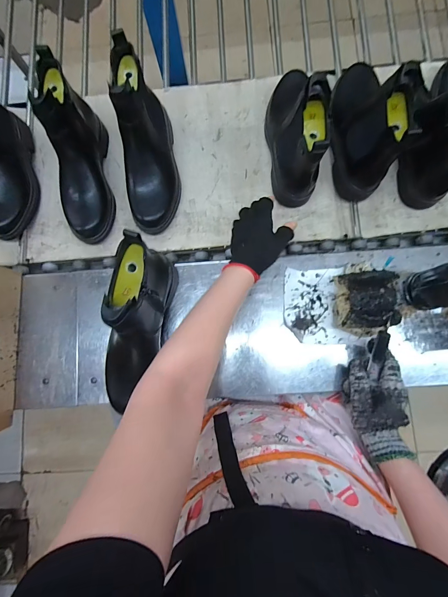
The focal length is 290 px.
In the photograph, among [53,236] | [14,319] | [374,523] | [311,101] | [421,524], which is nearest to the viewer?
[374,523]

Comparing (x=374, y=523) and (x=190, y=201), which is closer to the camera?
(x=374, y=523)

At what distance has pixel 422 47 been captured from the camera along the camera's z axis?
572 mm

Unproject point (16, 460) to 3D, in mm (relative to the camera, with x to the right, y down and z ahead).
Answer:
(-833, 649, 1165)

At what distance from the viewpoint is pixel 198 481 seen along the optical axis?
355 mm

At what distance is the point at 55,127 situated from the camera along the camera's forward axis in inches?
17.11

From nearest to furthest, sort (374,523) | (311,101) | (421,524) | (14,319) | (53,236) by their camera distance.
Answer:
(374,523) < (421,524) < (311,101) < (14,319) < (53,236)

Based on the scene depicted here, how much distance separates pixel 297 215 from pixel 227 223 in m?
0.130

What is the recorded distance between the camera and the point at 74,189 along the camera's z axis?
505 mm

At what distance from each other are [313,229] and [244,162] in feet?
0.598

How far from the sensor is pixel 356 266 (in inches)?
18.35

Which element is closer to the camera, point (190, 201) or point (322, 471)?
point (322, 471)

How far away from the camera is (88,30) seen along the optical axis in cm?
62.1

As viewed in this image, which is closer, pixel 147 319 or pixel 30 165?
pixel 147 319

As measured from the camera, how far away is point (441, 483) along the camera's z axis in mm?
1055

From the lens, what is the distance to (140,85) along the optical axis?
44.9 centimetres

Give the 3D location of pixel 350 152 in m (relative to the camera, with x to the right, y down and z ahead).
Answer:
(0.213, -0.246, 0.490)

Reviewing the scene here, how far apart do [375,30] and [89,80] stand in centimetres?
67.1

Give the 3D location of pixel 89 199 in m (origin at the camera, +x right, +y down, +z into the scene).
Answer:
(-0.236, -0.173, 0.510)

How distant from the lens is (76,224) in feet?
1.687

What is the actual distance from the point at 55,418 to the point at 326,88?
143.9 centimetres

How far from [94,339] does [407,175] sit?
612mm

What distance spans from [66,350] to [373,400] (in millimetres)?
492
